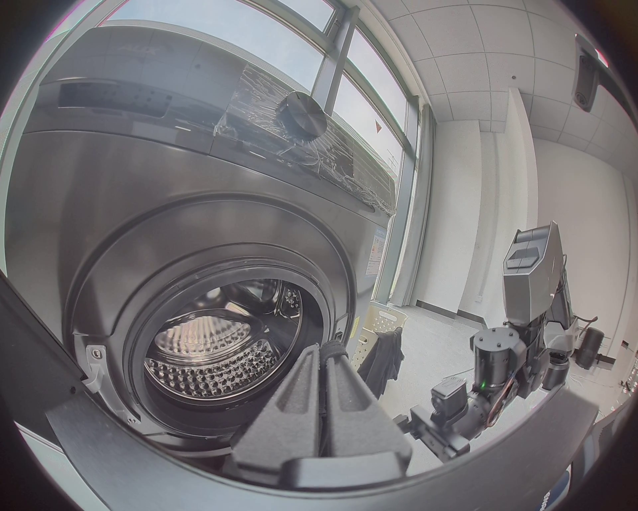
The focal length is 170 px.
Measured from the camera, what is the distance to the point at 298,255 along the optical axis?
0.229 metres

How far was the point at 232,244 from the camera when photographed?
0.163m

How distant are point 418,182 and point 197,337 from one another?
2481mm

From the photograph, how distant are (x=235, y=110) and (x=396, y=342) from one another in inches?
33.54

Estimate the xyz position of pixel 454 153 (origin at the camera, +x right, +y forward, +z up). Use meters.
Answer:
(1.893, 1.801, 1.421)

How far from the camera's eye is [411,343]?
3.905 ft

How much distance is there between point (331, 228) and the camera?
24.7cm

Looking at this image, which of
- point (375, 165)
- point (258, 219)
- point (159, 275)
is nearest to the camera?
point (159, 275)

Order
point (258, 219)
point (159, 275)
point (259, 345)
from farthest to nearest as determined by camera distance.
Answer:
point (259, 345) > point (258, 219) > point (159, 275)

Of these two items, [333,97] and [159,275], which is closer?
[159,275]

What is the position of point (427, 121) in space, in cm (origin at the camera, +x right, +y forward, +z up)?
(152.9, 178.6, 187.6)

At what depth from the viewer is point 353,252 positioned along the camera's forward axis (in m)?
0.303

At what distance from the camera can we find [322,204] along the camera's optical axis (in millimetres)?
221

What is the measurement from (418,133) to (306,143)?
2.682 meters

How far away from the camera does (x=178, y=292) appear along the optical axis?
0.129 meters

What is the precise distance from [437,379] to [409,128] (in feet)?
8.571

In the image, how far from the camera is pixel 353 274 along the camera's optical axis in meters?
0.320

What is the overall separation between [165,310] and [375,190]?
1.139 feet

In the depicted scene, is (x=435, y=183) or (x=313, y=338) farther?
(x=435, y=183)

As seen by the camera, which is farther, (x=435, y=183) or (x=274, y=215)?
(x=435, y=183)

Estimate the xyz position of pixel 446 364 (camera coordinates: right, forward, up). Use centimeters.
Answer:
(90.8, 92.4, -77.4)

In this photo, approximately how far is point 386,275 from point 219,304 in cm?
188.8

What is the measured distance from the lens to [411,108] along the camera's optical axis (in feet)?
5.610
